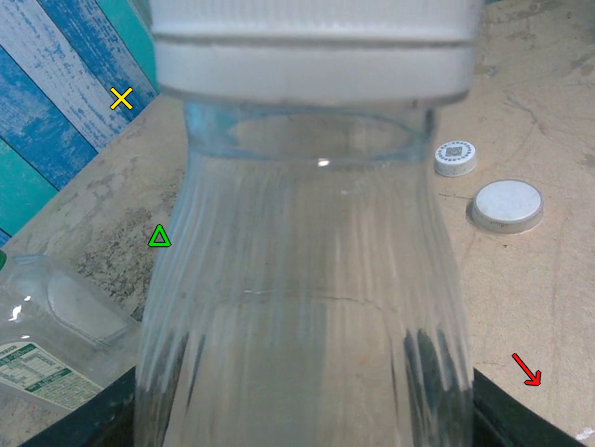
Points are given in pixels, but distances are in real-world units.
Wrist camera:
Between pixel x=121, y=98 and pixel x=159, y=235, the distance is 16.8 inches.
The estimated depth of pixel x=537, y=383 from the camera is 6.5 inches.
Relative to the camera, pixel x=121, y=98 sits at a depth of 26.1 inches.
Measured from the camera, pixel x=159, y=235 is 14.4 inches away.
